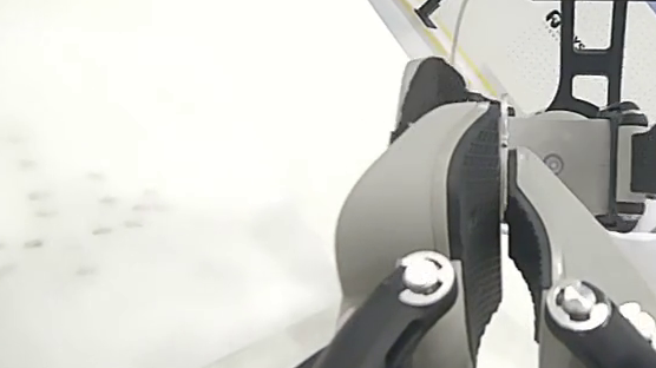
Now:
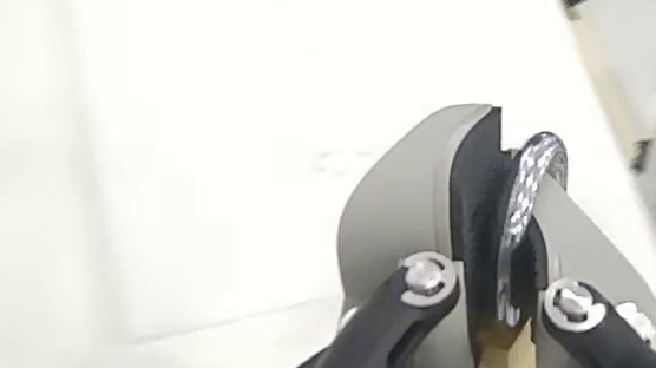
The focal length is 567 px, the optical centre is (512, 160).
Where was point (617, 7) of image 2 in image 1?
[468, 9]
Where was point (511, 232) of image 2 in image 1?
moved
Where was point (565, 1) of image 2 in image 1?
[417, 12]
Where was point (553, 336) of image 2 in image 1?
on the gripper
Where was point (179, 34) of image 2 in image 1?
out of view
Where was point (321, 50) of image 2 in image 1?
out of view
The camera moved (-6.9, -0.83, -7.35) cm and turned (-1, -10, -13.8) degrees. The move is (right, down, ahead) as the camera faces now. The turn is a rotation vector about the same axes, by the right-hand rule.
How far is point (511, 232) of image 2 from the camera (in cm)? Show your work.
Same point in image 1: it moved, so can't triangulate
Depth ≈ 11.7 cm
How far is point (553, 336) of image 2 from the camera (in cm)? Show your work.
Same point in image 1: it moves with the camera, so can't triangulate
Depth ≈ 8.6 cm
